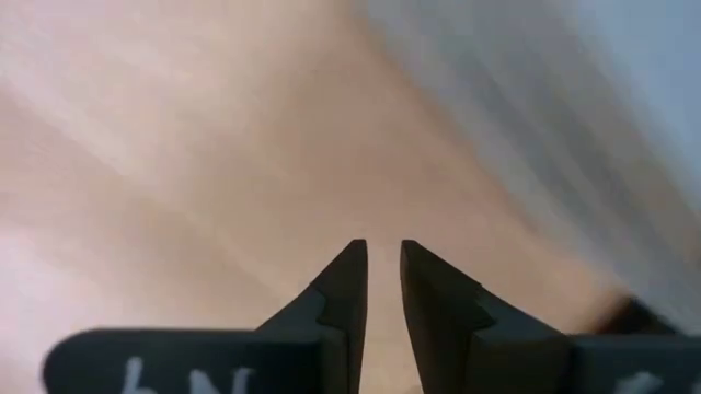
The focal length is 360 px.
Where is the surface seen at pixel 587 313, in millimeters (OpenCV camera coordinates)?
(122, 59, 181)

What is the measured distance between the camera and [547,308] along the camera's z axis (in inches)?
6.98

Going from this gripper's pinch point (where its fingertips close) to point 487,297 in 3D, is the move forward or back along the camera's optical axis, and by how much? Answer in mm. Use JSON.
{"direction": "back", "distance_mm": 40}

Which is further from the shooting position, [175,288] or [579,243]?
[579,243]

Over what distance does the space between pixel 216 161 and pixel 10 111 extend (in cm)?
7.2

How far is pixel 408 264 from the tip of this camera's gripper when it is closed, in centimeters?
2.1

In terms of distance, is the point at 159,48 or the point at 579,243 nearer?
the point at 159,48

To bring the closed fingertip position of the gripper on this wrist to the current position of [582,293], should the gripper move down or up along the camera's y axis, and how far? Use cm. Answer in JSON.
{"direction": "down", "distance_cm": 3.0}

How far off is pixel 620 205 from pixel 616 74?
0.061 metres

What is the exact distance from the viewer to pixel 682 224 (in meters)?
0.175

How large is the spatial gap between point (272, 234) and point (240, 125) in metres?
0.046

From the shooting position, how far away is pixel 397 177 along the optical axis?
0.151 metres

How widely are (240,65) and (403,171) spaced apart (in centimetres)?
7.6

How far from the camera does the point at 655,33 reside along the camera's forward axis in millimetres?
148

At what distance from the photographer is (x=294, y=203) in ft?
0.483

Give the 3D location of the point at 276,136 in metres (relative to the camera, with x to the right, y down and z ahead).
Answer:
(-0.029, -0.025, 0.140)

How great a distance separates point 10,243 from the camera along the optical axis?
0.136 meters

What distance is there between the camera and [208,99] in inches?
5.24

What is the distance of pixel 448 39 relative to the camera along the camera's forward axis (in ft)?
0.458

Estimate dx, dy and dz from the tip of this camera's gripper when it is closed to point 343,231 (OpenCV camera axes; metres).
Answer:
(-0.014, -0.004, 0.044)

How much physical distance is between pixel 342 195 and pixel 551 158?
9.5 centimetres

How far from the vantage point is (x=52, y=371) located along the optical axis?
0.034 meters

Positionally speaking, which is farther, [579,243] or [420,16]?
[579,243]

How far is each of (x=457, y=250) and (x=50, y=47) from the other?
0.577 ft

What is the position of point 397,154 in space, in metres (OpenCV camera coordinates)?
(0.019, -0.018, 0.148)
